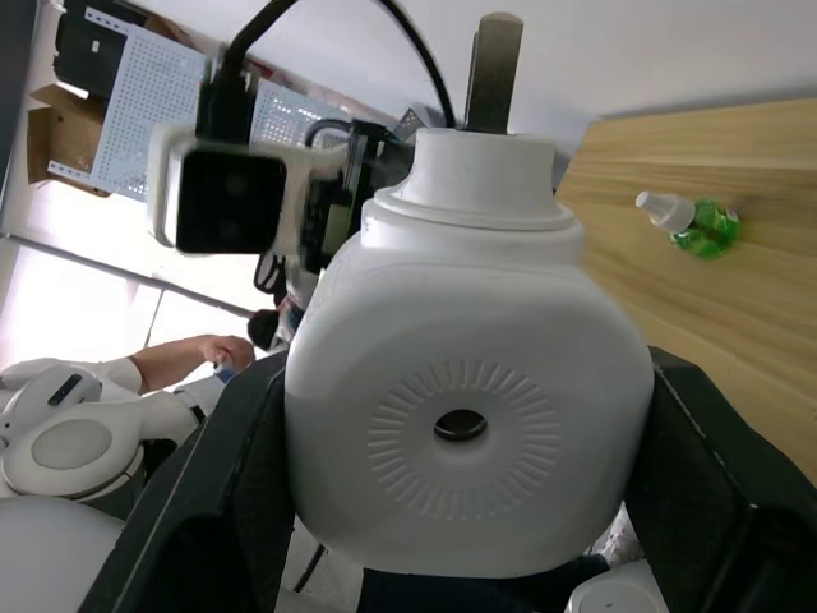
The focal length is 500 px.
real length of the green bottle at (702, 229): 7.9 centimetres
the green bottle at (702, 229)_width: 3.8 centimetres
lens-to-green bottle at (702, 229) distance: 38.7 centimetres
